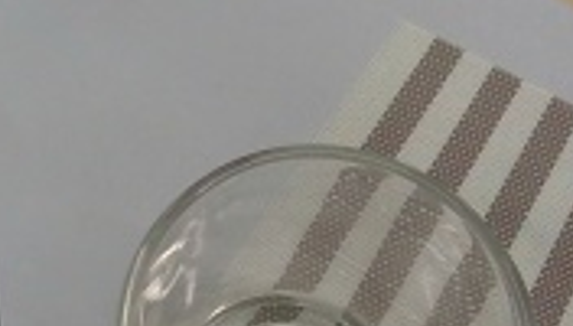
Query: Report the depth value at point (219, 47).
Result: roughly 25.0cm
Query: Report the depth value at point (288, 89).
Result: roughly 24.4cm
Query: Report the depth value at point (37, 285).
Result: roughly 20.3cm
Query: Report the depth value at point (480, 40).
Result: roughly 26.2cm
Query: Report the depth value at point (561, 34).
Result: roughly 26.7cm
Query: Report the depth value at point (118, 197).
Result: roughly 21.9cm
